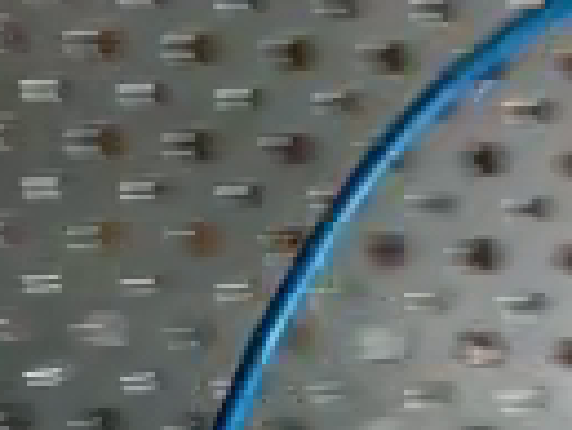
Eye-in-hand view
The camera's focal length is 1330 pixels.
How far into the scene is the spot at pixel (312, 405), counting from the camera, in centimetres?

27.8 cm.

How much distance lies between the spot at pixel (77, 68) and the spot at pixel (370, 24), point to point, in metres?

0.061 m.

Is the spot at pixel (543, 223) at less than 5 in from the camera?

No.

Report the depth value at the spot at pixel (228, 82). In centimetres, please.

27.9 cm.

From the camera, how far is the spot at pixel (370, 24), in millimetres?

281 mm.

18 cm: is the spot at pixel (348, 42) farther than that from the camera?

Yes.

